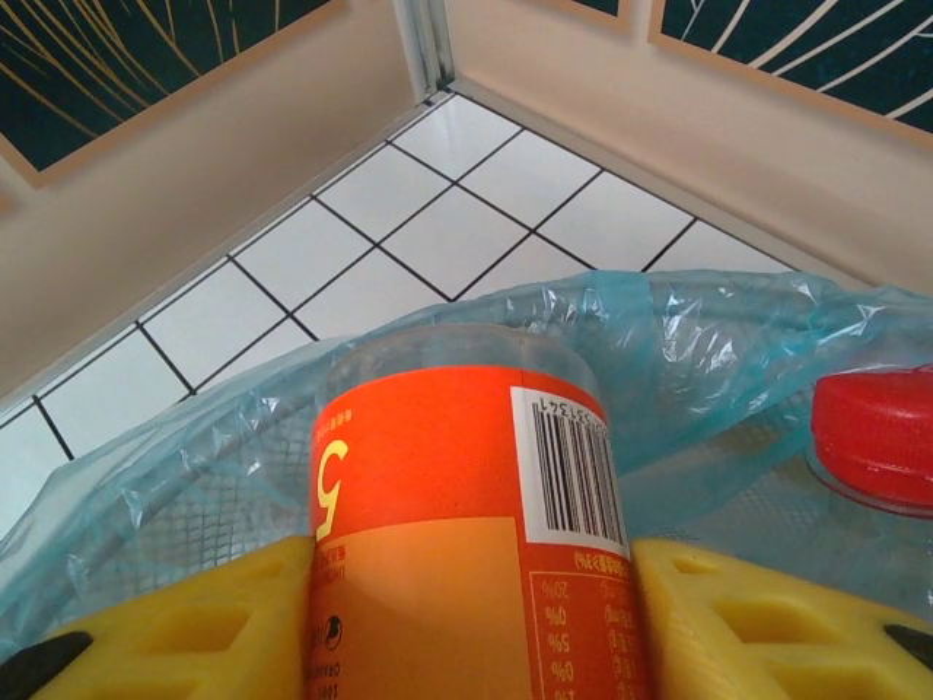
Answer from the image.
Fingertips to the orange-label bottle: how far? [meters] Round it. Answer: 0.02 m.
